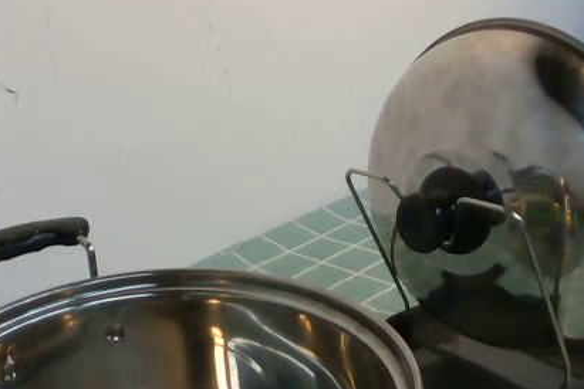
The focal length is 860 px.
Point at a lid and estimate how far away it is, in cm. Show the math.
Position in the image: (509, 115)
Edges: (518, 20), (518, 345)
Size in the image = 345 − 20 = 325 px
Real size ≈ 20.8 cm
Distance from the camera = focal length × real size ÷ size in the image = 860 × 20.8 ÷ 325 = 55.0 cm
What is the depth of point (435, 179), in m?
0.547
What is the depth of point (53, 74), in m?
0.646
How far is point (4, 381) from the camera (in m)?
0.449
